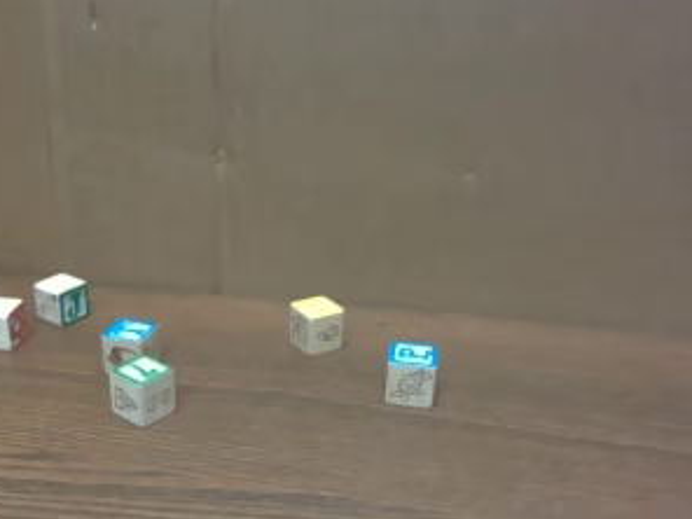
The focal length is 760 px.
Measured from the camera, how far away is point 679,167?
0.580 meters

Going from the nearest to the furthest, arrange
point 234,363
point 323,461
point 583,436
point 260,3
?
point 323,461 < point 583,436 < point 234,363 < point 260,3

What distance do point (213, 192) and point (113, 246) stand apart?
10.8cm

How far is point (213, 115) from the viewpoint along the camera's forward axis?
60.1cm

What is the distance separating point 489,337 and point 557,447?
14.4 cm

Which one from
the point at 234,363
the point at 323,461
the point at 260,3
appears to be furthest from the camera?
the point at 260,3

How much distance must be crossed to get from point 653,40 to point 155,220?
0.384m

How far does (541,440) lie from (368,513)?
5.17 inches

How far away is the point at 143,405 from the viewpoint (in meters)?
0.443

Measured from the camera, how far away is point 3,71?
2.000 ft

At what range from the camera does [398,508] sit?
0.400 m

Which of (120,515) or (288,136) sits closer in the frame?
(120,515)

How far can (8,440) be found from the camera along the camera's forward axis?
0.423 meters

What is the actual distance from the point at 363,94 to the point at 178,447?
0.979 feet

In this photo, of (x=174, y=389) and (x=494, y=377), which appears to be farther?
(x=494, y=377)

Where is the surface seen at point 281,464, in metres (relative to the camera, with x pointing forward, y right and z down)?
(0.426, -0.037, 0.116)

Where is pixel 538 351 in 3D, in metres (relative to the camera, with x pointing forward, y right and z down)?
(0.584, 0.137, 0.068)

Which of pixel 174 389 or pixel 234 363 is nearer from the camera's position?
pixel 174 389

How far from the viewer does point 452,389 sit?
0.522m

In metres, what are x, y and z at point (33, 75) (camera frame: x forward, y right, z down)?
(0.607, -0.259, -0.154)

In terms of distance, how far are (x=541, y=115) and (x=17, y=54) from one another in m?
0.411

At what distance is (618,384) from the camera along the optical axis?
54.2 centimetres

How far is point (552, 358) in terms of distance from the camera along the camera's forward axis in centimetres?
57.3
